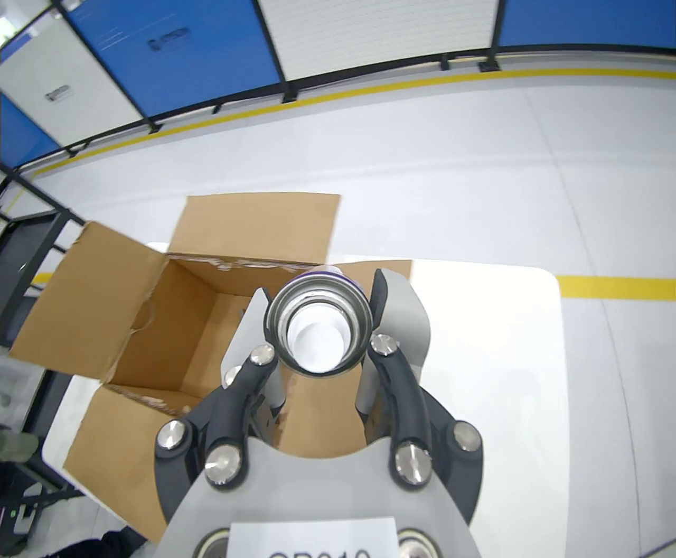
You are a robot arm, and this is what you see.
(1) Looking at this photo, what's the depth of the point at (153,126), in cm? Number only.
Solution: 225.5
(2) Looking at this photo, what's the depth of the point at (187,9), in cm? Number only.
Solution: 150.3
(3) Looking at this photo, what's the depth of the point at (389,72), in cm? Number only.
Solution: 181.3
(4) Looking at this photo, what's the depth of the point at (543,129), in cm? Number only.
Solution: 133.3
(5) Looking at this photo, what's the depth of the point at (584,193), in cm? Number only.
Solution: 110.7
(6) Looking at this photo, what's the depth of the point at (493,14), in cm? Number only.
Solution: 138.9
